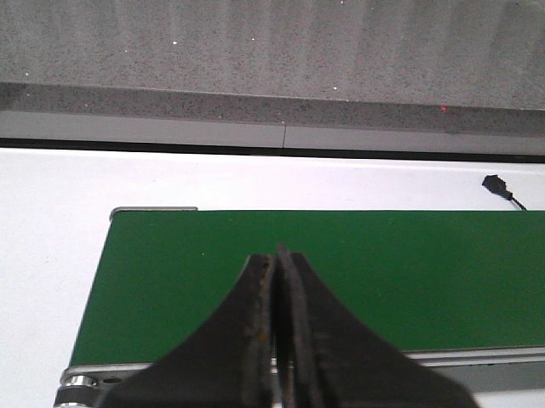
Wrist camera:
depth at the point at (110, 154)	57.0 cm
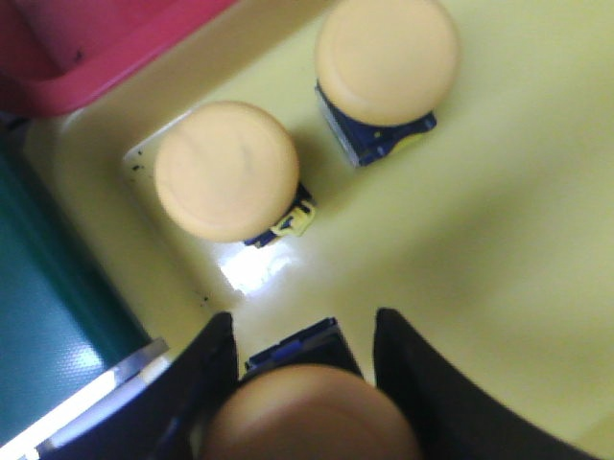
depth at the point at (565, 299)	18.8 cm
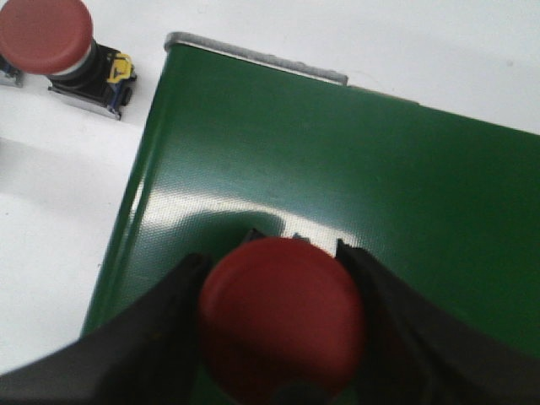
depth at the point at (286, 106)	17.5 cm
